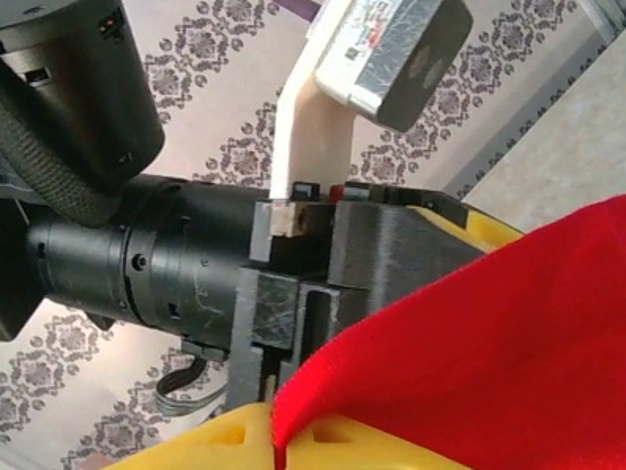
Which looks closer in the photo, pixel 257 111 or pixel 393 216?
pixel 393 216

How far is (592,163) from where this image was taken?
0.630m

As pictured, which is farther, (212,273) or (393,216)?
(212,273)

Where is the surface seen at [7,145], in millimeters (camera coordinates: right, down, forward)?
(-91, -27, 178)

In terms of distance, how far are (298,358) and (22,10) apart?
125 millimetres

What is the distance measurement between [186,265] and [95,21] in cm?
7.8

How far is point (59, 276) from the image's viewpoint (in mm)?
218

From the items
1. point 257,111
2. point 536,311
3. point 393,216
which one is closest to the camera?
point 536,311

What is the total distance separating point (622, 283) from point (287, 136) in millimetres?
92

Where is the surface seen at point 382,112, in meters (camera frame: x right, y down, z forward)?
(0.019, -0.034, 0.174)

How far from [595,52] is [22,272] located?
2.719ft

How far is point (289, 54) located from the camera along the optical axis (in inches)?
28.64

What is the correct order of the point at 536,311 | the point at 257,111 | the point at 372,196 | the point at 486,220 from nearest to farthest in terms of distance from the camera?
the point at 536,311
the point at 372,196
the point at 486,220
the point at 257,111

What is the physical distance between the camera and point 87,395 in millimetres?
757

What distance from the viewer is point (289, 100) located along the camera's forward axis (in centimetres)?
17.7

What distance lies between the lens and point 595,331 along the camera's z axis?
0.423 feet

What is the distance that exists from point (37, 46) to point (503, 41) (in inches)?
29.23

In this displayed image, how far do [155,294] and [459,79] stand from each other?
679mm

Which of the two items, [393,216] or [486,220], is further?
[486,220]

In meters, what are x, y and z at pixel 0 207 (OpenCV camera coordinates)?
(-0.111, -0.010, 0.213)

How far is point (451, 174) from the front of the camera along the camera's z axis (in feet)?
2.718

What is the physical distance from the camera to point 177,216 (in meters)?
0.202

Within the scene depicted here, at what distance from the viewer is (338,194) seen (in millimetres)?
190
